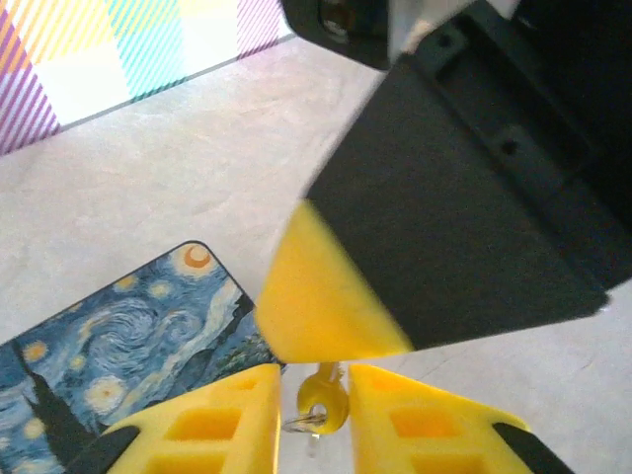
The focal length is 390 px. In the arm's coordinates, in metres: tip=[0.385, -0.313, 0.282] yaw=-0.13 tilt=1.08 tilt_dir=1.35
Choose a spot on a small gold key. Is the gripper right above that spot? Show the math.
Small gold key: pixel (322, 403)
Where the gripper would land: (313, 384)
Error right in the picture ≈ 0.003 m
Error up in the picture ≈ -0.004 m
Picture right, in the arm's axes = (cos(yaw), sin(yaw)) = (cos(-0.13), sin(-0.13)) = (0.992, -0.130)
Picture up, in the arm's axes = (-sin(yaw), cos(yaw)) = (0.130, 0.992)
Move = error right * picture right + error up * picture up = 0.003 * (0.992, -0.130) + (-0.004) * (0.130, 0.992) = (0.002, -0.004) m
New position = tip + move = (0.385, -0.313) + (0.002, -0.004) = (0.387, -0.317) m
Length of the move = sqrt(0.002^2 + (-0.004)^2) = 0.004 m
Lined up (within 0.02 m)? 0.004 < 0.02, so yes
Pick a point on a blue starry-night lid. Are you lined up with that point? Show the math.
Blue starry-night lid: pixel (109, 346)
Where the gripper would land: (313, 384)
Error right in the picture ≈ -0.106 m
Error up in the picture ≈ 0.066 m
Picture right, in the arm's axes = (cos(yaw), sin(yaw)) = (cos(-0.13), sin(-0.13)) = (0.992, -0.130)
Picture up, in the arm's axes = (-sin(yaw), cos(yaw)) = (0.130, 0.992)
Move = error right * picture right + error up * picture up = -0.106 * (0.992, -0.130) + 0.066 * (0.130, 0.992) = (-0.097, 0.079) m
New position = tip + move = (0.385, -0.313) + (-0.097, 0.079) = (0.288, -0.234) m
Length of the move = sqrt((-0.097)^2 + 0.079^2) = 0.125 m
Lined up (within 0.02 m)? 0.125 >= 0.02, so no
